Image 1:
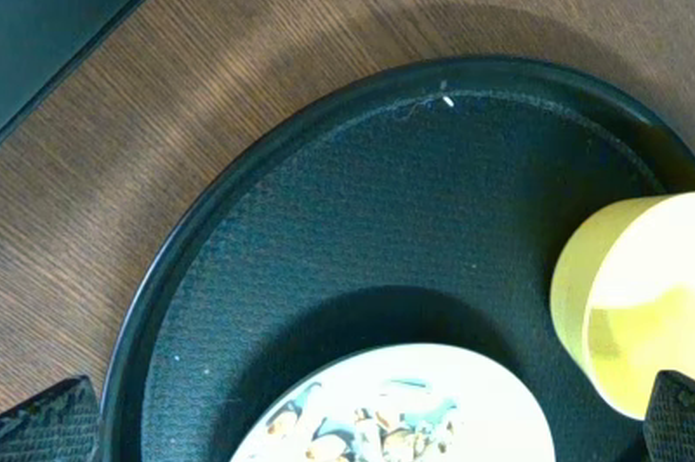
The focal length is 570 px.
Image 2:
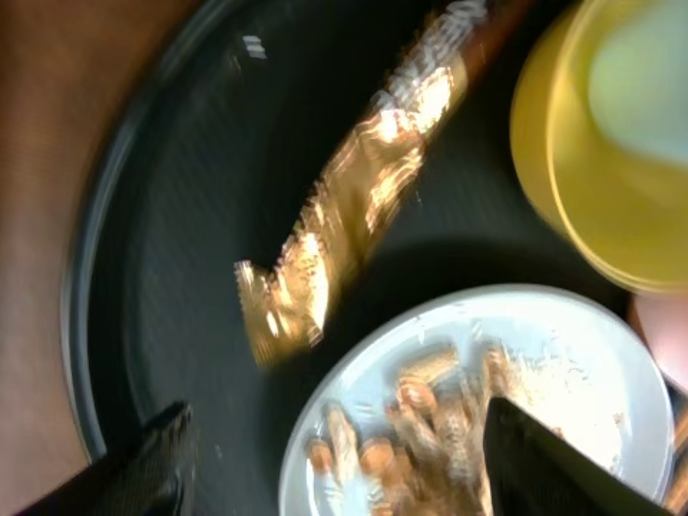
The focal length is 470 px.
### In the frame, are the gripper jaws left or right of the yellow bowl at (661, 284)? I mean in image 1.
left

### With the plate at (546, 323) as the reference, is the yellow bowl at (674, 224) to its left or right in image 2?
right

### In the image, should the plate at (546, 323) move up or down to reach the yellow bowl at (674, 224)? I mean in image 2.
up

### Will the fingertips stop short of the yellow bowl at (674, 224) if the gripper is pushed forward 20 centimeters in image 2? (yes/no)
no

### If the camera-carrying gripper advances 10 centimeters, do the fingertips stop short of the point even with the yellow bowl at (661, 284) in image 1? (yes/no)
yes

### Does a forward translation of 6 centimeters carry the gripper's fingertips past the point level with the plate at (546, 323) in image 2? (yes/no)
no

